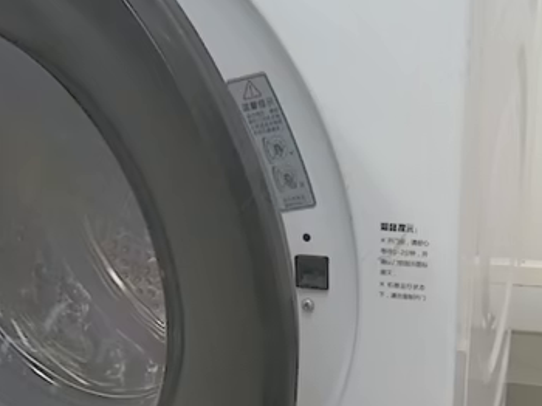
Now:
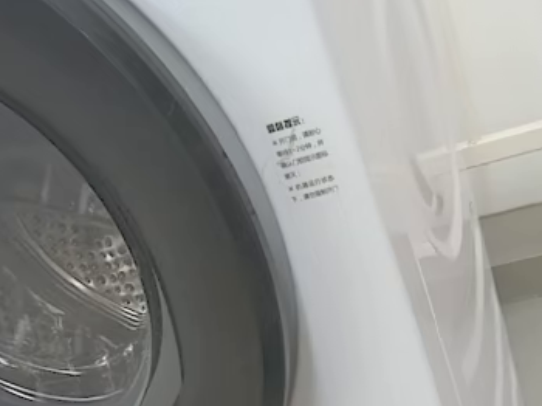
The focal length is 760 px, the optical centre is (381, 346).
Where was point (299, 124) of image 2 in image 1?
[411, 232]
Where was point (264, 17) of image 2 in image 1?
[414, 133]
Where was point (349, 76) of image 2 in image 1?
[467, 206]
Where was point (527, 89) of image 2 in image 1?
out of view
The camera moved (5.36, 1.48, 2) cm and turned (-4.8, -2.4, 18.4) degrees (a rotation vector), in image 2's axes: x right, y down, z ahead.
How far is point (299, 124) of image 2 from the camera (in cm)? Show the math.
Match in image 1: (411, 232)
Lens distortion: small
Corrected for the turn = (411, 232) rotated by (4.8, 2.4, -18.4) degrees = (395, 158)
Shift in x = 395 − 299 = 96 px
Pixels from centre = 395 − 381 = 14 px
Depth = (focal length × move right − pixels from centre × move ahead) ÷ shift = (760 × 5.36 − 14 × 2) ÷ 96 = (4073.6 − 28) ÷ 96 = 4045.6 ÷ 96 = 42.1 cm
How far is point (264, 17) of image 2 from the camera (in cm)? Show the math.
Match in image 1: (414, 133)
Lens distortion: small
Corrected for the turn = (414, 133) rotated by (4.8, 2.4, -18.4) degrees = (365, 59)
Shift in x = 365 − 264 = 101 px
Pixels from centre = 365 − 381 = -16 px
Depth = (focal length × move right − pixels from centre × move ahead) ÷ shift = (760 × 5.36 − (-16) × 2) ÷ 101 = (4073.6 − (-32)) ÷ 101 = 4105.6 ÷ 101 = 40.6 cm
